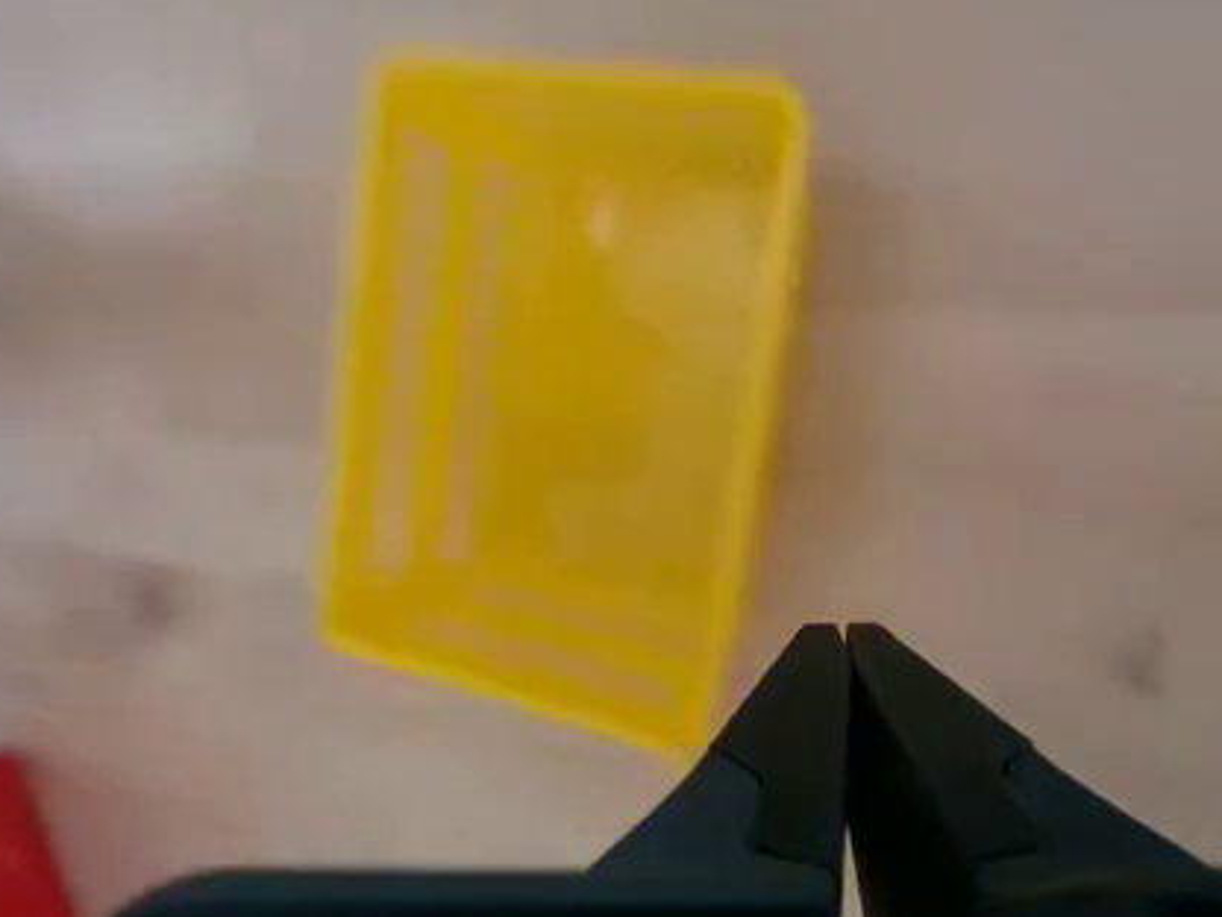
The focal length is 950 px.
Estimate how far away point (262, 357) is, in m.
0.337
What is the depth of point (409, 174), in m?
0.256
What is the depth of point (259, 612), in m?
0.356
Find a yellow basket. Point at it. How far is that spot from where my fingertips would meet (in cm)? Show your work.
Where the fingertips would meet: at (844, 656), depth ≈ 10.9 cm
Yellow basket: at (574, 254), depth ≈ 28.4 cm
Ahead = object depth - fingertip depth = 28.4 - 10.9 = 17.5 cm
Right of the fingertips ≈ -6.4 cm
Down from the fingertips ≈ -9.1 cm
Total distance = √(ahead² + right² + down²) = √(17.5² + (-6.4)² + (-9.1)²) = 20.7 cm
